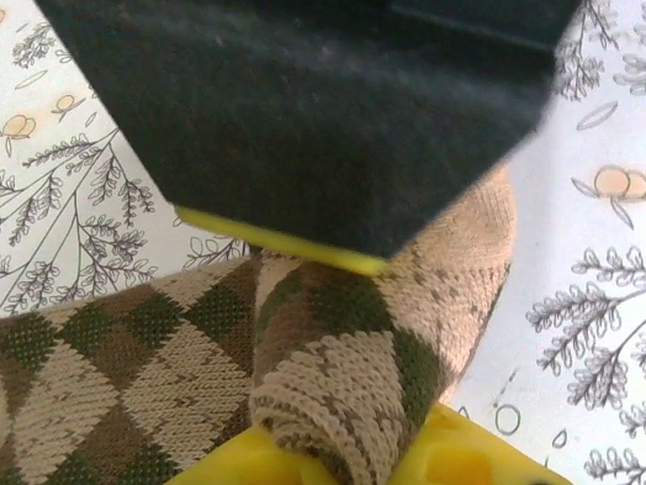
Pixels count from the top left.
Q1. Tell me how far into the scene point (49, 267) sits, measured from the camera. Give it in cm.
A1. Roughly 15.4 cm.

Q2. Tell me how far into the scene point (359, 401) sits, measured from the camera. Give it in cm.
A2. Roughly 6.7 cm.

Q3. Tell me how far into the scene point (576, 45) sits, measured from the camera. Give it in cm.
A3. Roughly 14.5 cm.

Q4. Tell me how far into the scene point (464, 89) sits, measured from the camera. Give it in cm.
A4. Roughly 4.8 cm.

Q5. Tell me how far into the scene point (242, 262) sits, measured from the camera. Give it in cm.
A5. Roughly 12.7 cm.

